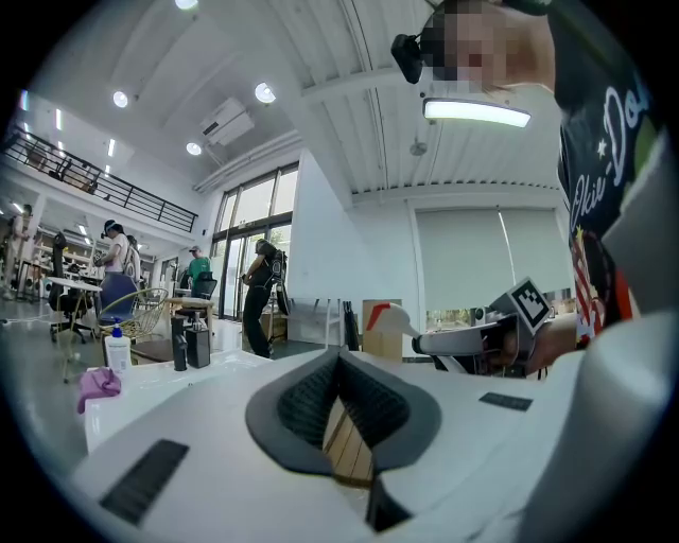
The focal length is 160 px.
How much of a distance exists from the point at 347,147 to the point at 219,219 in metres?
5.092

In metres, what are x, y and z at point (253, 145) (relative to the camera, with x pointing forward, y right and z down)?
(3.775, -2.542, -3.639)

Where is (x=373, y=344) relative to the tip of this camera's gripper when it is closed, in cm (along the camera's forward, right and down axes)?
(214.3, 54.3, 113.0)

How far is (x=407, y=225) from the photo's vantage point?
2.503 meters

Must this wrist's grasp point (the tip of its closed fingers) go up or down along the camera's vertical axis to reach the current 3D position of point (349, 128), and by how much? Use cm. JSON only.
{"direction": "up", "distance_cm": 163.0}

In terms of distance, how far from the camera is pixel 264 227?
12.385 feet

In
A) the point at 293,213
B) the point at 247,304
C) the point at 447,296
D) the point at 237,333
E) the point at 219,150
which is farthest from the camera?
the point at 219,150

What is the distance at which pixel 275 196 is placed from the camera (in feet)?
13.046

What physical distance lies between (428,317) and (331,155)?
8.849 ft

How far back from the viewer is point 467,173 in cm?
192.6

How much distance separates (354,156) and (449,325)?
2.896 metres

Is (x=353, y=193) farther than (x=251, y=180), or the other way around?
(x=251, y=180)

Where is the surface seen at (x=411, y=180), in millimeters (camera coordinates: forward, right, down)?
(2321, 1216, -1426)

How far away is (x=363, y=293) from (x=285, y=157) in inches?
165.10

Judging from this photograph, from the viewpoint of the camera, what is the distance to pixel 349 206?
2.764 metres

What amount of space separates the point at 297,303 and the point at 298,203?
6.929 feet

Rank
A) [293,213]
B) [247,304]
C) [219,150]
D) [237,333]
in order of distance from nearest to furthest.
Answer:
1. [247,304]
2. [237,333]
3. [293,213]
4. [219,150]

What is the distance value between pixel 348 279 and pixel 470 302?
2.069 m

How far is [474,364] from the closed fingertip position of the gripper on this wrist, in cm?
17.7

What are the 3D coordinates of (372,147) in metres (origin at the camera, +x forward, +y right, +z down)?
(1.745, 0.451, -1.527)

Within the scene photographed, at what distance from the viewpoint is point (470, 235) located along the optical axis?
2.264 meters

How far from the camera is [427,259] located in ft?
7.921

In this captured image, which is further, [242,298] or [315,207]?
[242,298]

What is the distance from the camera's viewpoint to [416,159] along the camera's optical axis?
186.2 cm

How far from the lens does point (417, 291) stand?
2.277 metres

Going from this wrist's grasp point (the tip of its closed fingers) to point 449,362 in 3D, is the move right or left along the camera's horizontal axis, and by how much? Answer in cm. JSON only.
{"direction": "right", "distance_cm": 13.2}
